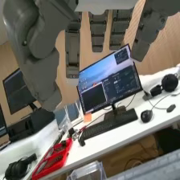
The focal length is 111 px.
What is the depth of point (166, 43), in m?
2.346
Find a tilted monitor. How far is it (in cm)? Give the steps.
Position in the image: (108, 82)
Opposite edges: (79, 93), (135, 67)
Size in pixels = sqrt((135 - 79)^2 + (93 - 67)^2) = 62 px
Physical size ≈ 52.7 cm
Depth = focal length * physical size / size in pixels = 111 * 52.7 / 62 = 94.4 cm
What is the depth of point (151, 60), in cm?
233.8
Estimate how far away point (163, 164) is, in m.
0.292
